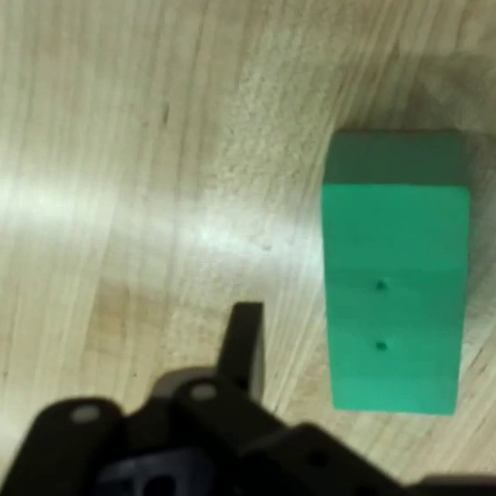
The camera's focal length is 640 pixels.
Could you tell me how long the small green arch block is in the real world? 8.2cm.
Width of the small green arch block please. 3.7cm.
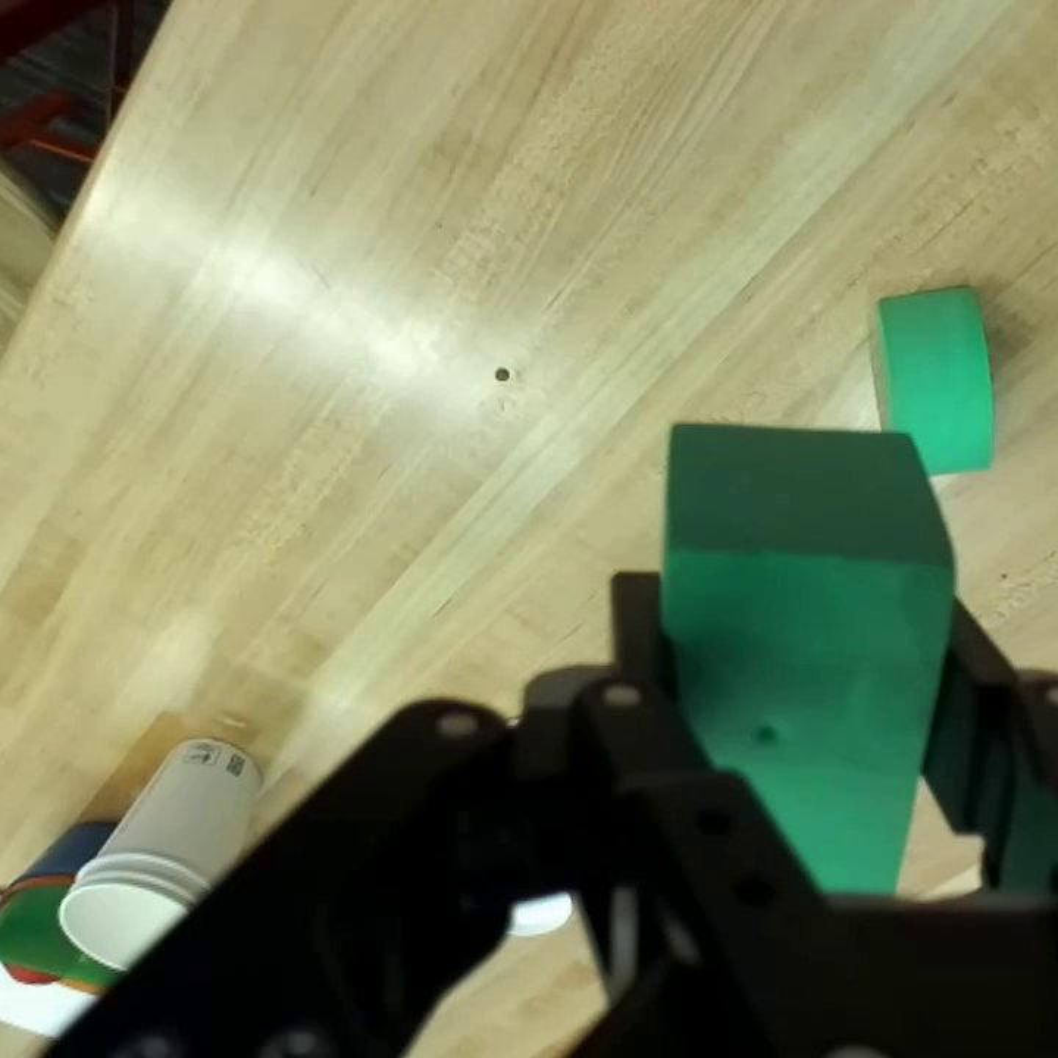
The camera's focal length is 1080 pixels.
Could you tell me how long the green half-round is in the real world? 7.3cm.
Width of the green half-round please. 4.3cm.
